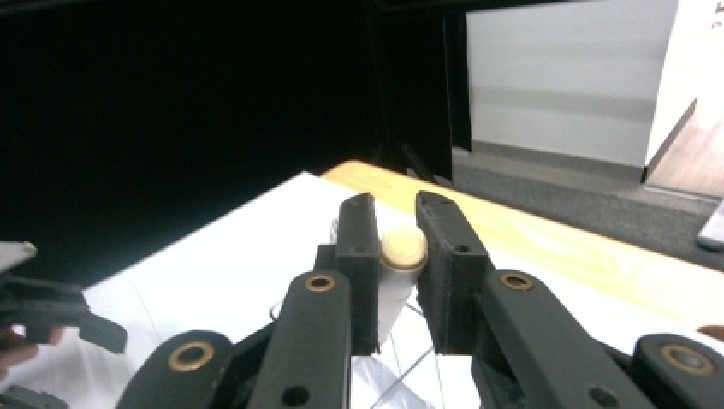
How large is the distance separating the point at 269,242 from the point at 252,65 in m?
0.774

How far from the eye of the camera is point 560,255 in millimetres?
385

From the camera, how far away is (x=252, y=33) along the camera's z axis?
1050mm

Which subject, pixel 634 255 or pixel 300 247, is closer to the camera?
pixel 634 255

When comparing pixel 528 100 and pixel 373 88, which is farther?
pixel 528 100

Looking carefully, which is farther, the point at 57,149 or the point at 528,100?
the point at 528,100

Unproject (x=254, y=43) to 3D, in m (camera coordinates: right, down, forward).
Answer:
(-0.309, -0.462, 1.061)

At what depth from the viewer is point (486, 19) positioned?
1579 millimetres

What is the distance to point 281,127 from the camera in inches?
47.01

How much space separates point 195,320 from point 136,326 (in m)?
0.070

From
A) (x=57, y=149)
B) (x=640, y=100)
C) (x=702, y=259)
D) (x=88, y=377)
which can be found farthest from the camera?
(x=640, y=100)

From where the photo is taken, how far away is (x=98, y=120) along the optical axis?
84.9 cm

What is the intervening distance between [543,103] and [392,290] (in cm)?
173.5

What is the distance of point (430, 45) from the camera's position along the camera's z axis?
4.019 feet

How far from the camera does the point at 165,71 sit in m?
0.918

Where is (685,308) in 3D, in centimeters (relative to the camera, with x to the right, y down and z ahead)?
(26.8, 8.6, 30.6)

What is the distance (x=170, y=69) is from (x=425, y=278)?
1.036 metres

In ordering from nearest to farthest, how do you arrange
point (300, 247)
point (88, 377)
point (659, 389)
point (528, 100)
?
point (659, 389) < point (88, 377) < point (300, 247) < point (528, 100)

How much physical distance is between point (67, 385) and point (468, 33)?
1791 mm

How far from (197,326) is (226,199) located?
0.786m

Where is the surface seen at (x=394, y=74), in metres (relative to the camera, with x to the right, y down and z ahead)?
(0.122, -0.486, 1.386)

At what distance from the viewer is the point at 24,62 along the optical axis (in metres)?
0.744

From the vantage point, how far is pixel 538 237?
416 millimetres
